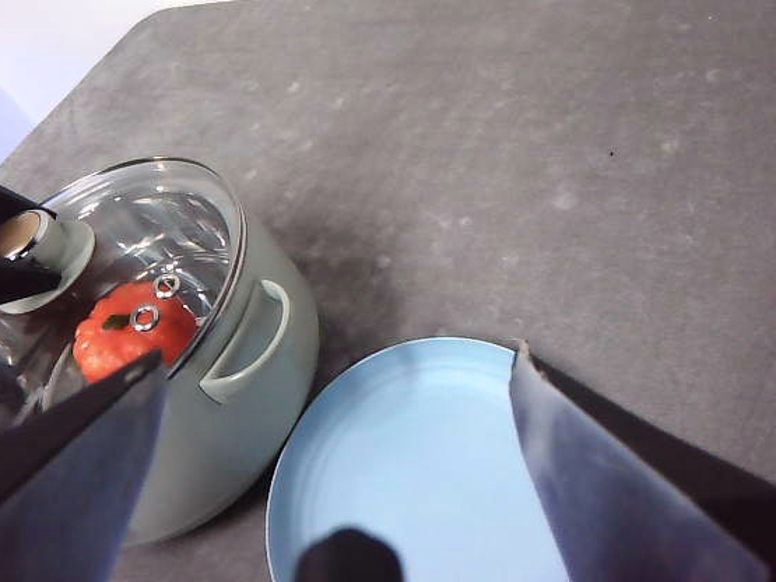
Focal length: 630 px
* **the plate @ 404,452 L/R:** right
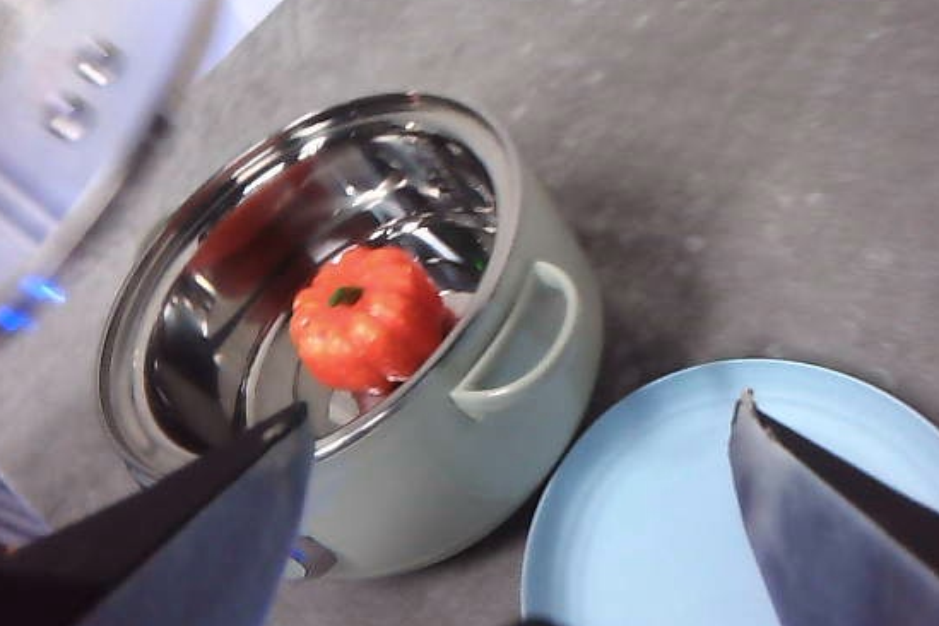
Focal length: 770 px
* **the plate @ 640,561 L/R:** right
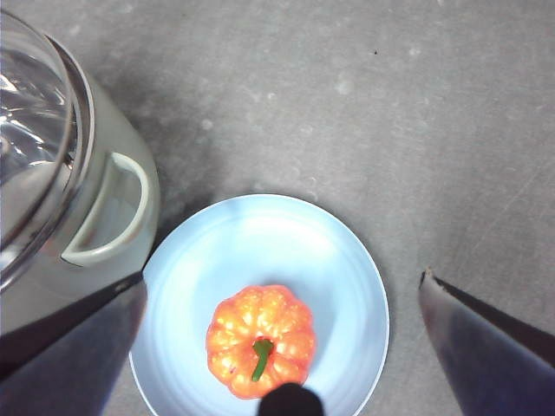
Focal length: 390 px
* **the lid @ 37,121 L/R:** left
